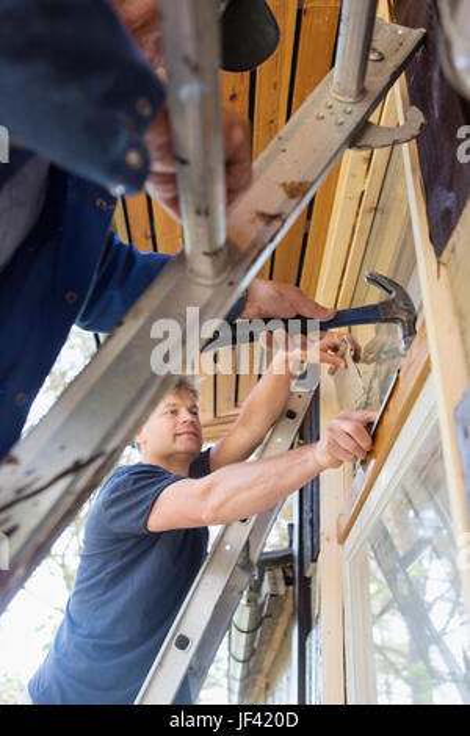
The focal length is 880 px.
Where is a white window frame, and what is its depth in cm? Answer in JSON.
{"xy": [359, 550], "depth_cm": 178.9}
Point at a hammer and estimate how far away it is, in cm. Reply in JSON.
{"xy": [343, 317], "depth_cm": 156.1}
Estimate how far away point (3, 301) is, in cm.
124.4
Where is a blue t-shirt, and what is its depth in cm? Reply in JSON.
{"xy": [122, 594], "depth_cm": 182.7}
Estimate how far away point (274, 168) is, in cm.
111.1
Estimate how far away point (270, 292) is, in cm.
157.2
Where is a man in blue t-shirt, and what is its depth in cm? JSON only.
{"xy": [173, 531], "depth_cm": 188.4}
